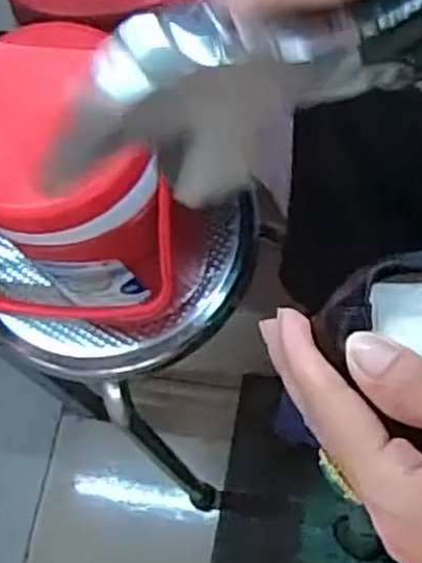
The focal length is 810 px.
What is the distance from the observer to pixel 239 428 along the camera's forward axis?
1.156 m

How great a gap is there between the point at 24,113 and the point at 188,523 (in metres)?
0.747

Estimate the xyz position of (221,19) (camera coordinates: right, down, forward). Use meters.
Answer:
(0.002, -0.050, 0.152)

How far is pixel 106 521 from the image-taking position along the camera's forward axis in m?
1.147

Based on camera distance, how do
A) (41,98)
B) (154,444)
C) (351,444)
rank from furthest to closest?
(154,444) > (41,98) > (351,444)

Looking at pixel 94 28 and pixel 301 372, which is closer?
pixel 301 372

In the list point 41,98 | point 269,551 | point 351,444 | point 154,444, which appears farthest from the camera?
point 269,551

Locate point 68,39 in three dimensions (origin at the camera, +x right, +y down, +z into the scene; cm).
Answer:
(-9.6, -16.3, 54.6)

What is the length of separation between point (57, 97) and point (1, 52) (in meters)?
0.051

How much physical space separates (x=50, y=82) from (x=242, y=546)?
2.525 ft

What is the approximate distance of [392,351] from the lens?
0.869 ft

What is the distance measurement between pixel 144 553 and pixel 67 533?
0.374ft

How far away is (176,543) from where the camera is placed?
1.122 m

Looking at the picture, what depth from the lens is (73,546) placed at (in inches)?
45.06

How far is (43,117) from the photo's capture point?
52.1 cm

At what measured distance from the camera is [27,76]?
0.528 meters

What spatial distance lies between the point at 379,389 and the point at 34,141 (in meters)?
0.336

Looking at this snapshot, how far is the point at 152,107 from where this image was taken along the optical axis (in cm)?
52.3

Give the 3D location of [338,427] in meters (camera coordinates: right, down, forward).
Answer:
(0.041, 0.047, 0.263)

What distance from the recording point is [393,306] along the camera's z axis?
0.916ft

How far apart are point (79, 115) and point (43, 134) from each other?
0.026 metres

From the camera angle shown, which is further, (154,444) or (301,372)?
(154,444)

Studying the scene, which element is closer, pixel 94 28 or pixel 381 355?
pixel 381 355
